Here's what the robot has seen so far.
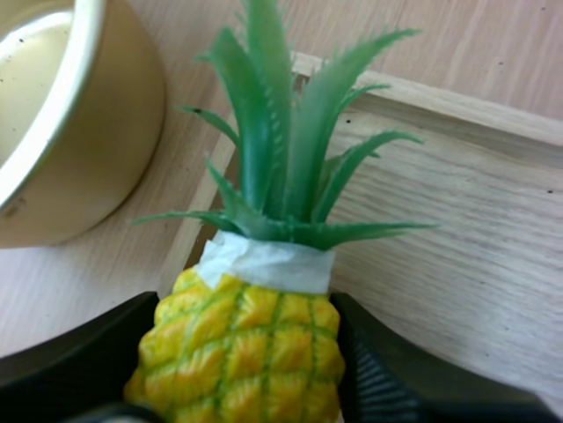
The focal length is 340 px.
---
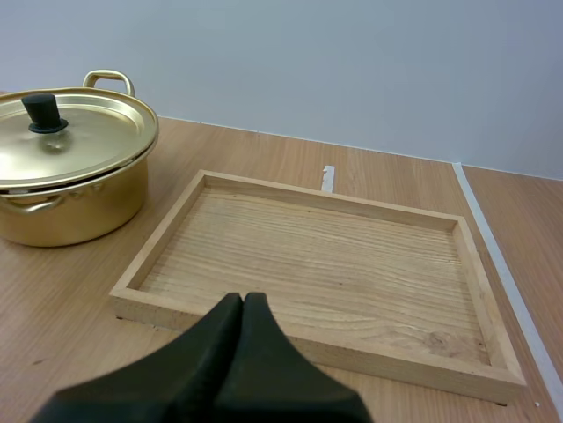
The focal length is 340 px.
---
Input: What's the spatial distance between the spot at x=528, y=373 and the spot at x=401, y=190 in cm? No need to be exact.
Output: 21
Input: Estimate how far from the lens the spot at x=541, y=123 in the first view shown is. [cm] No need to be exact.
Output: 11
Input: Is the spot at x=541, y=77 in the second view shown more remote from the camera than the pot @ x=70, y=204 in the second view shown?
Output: yep
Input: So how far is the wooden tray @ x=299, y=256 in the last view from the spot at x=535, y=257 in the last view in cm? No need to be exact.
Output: 23
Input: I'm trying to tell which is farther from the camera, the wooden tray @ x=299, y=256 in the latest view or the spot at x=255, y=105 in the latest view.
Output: spot at x=255, y=105 in the latest view
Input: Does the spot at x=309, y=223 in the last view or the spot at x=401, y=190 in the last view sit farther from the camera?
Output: spot at x=401, y=190 in the last view
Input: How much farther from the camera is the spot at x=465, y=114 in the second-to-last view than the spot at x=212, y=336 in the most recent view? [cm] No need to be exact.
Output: 3
